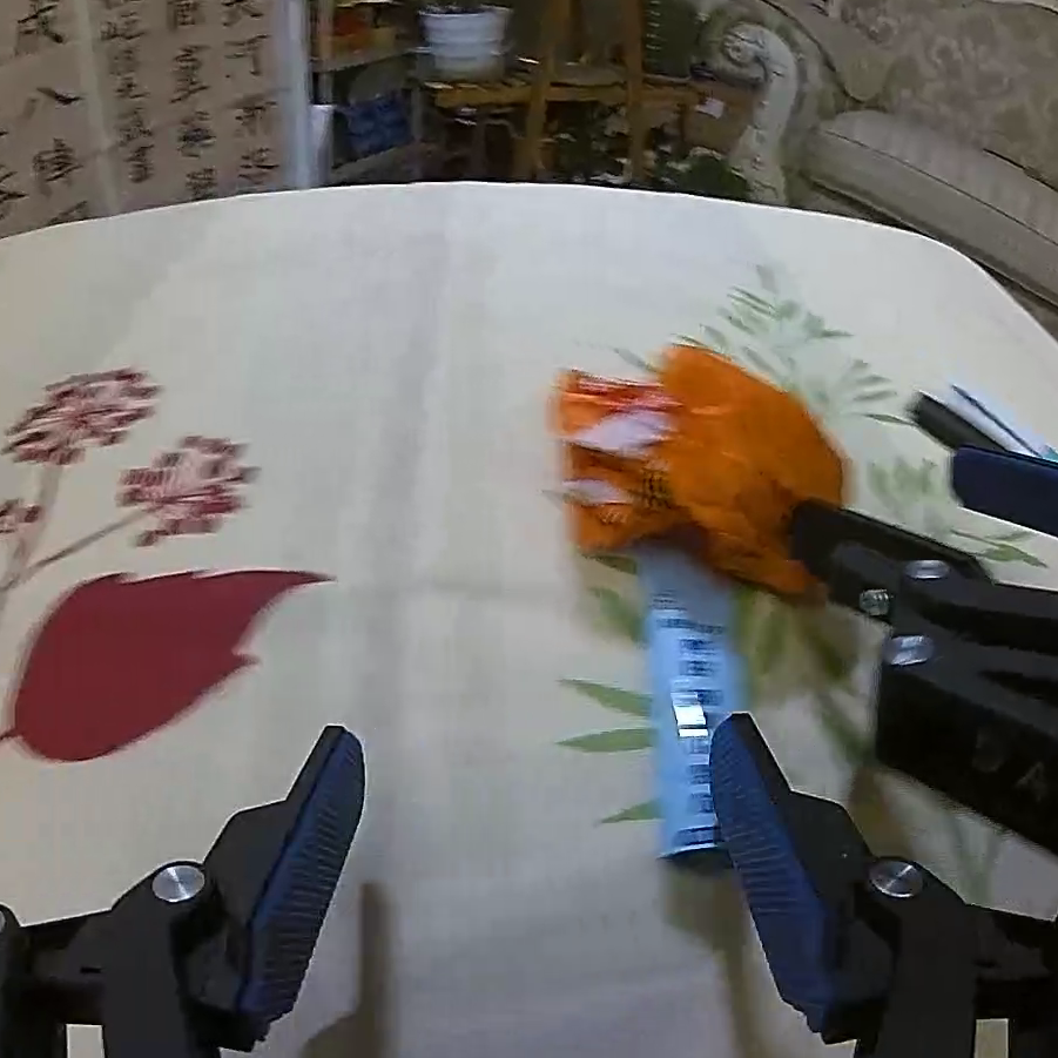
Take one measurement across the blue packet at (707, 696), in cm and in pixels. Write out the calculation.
Real size ≈ 2.1 cm
Endpoints: (651, 701), (744, 694)
Size in the image = √((744 − 651)² + (701 − 694)²) = 93 px
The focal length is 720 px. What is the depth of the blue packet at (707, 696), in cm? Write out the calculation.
Distance = focal length × real size ÷ size in the image = 720 × 2.1 ÷ 93 = 16.3 cm
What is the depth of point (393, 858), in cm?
12.9
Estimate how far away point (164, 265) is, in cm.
28.1
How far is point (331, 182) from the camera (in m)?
1.285
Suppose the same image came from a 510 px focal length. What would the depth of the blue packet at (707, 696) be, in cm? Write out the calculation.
Distance = focal length × real size ÷ size in the image = 510 × 2.1 ÷ 93 = 11.5 cm
